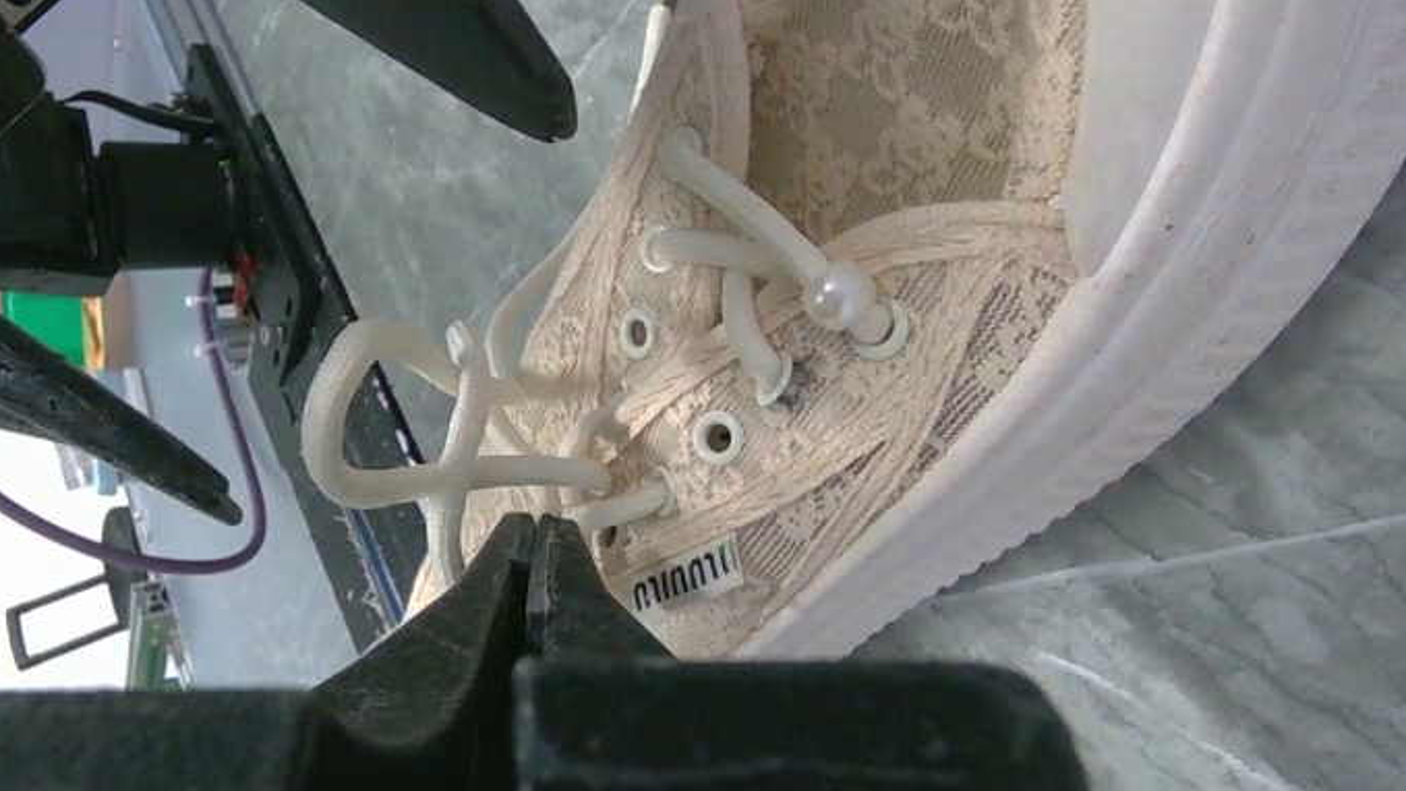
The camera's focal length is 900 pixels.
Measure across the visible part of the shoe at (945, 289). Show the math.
Actual span ≈ 9.8 cm
Opposite edges: (669, 22), (1127, 465)
Apparent span = √((1127 - 669)² + (465 - 22)²) = 637 px
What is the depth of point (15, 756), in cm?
3.2
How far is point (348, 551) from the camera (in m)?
0.408
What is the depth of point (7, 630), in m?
2.370
